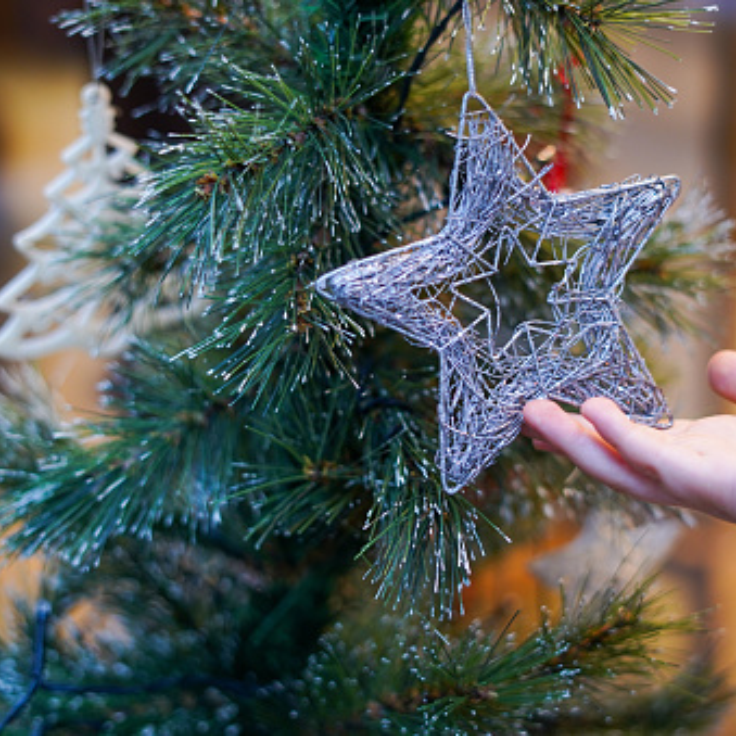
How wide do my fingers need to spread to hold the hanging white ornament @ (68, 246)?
0.083 metres.
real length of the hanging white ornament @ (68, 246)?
0.121 metres.
